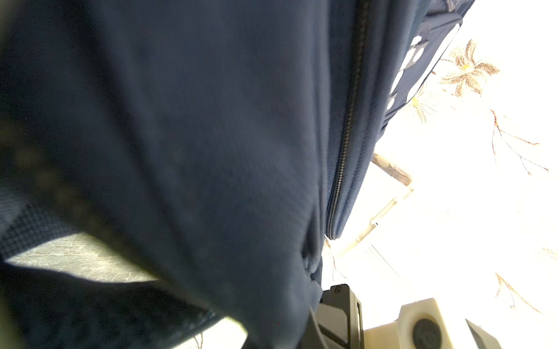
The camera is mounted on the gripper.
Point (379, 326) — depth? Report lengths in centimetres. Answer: Roughly 7.3 centimetres
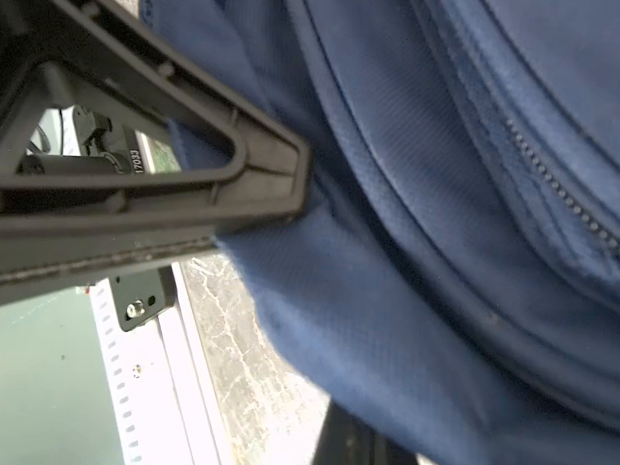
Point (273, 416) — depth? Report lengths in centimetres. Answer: Roughly 29.6 centimetres
